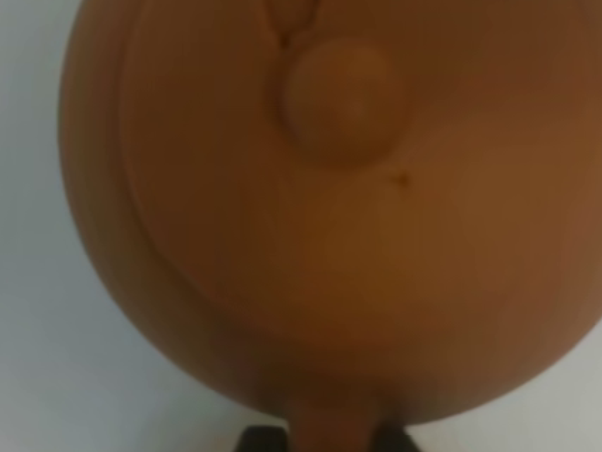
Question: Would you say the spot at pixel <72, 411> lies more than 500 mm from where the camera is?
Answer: no

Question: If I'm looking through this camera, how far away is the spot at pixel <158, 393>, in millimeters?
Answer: 250

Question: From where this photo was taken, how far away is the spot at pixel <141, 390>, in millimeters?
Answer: 251

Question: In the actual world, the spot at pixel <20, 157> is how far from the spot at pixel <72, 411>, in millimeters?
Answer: 77

